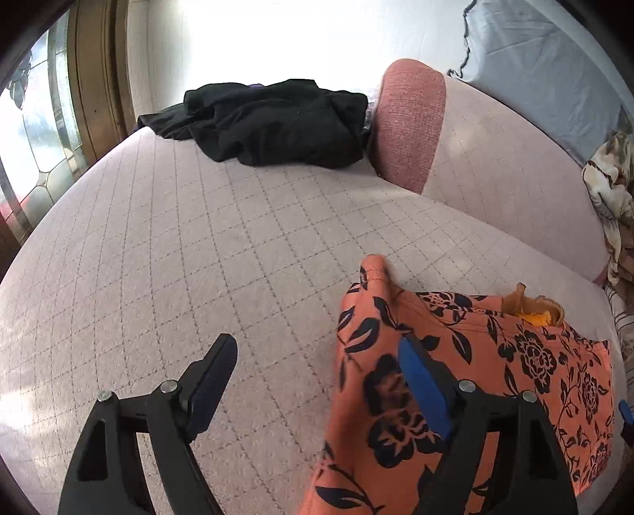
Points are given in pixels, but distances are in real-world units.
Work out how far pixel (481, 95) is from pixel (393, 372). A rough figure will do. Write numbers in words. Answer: Forty-nine centimetres
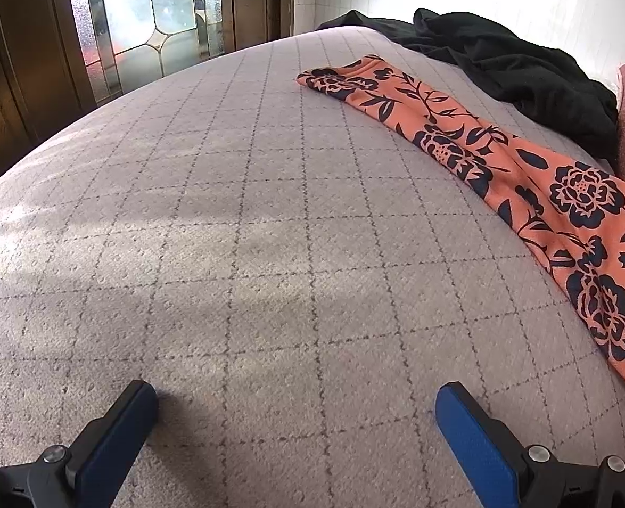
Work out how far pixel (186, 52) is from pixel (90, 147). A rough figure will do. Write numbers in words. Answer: Sixty-one centimetres
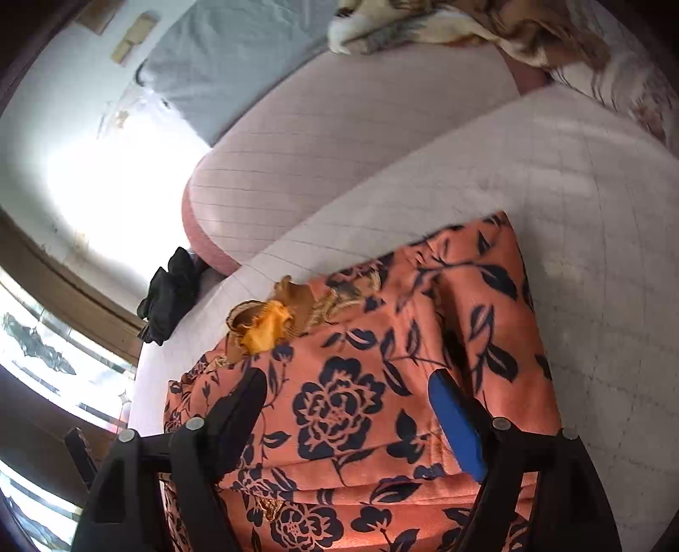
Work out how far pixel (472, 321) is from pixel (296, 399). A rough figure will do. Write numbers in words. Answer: Fourteen centimetres
